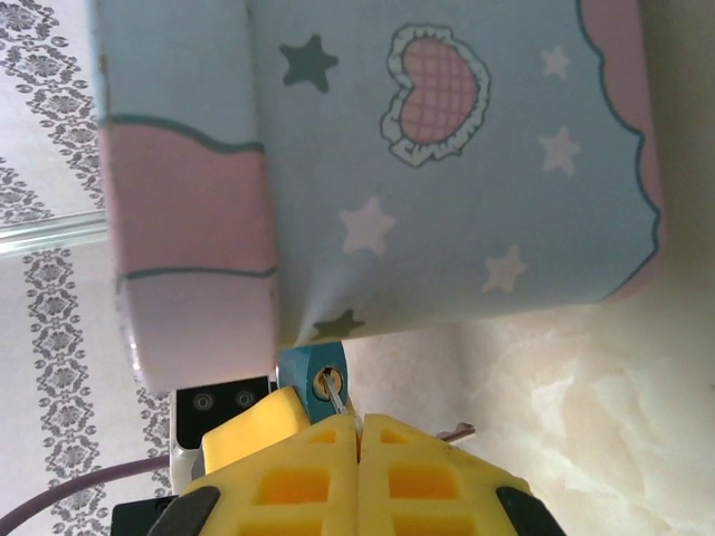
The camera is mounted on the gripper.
[request] Looking at this photo, is point (x=121, y=460) or the thin silvery key located at (x=341, y=404) farther from where the picture was taken?
[reply] point (x=121, y=460)
[request] Where along the depth axis is the keyhole located at (x=326, y=383), counting from the camera? [millimeters]
[reply] 114 millimeters
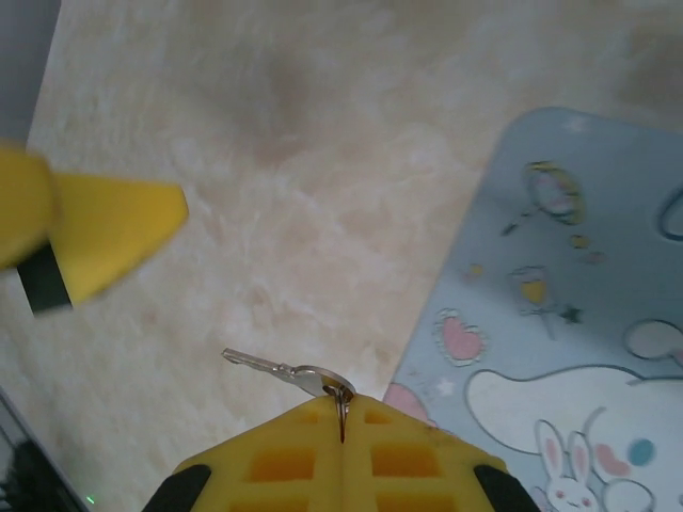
[request] Looking at this photo, is point (x=349, y=352) or point (x=252, y=264) farther from where the picture was taken?
[reply] point (x=252, y=264)
[request] Where along the depth axis is point (x=225, y=246), counting from the camera? [millimeters]
[reply] 298 millimeters
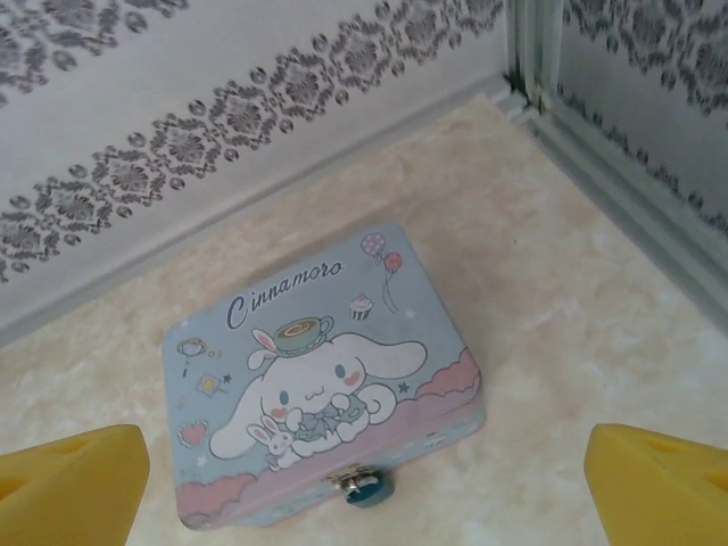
[request] Looking at this photo, is the tiny dark teal padlock located at (x=369, y=490) or the metal corner post located at (x=532, y=51) farther from where the picture was taken?
[reply] the metal corner post
[request] Where along the depth axis is point (x=480, y=147), counting from the camera? [millimeters]
[reply] 399 millimeters
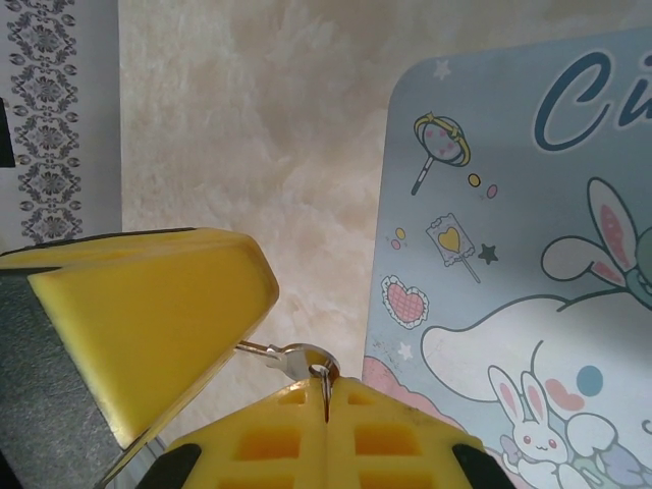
[request] Looking at this photo, is point (x=138, y=308) or point (x=556, y=382) farther from where the picture was taken?
[reply] point (x=556, y=382)
[request] Where along the depth axis is point (x=554, y=23), counting from the camera? [millimeters]
[reply] 163 millimeters
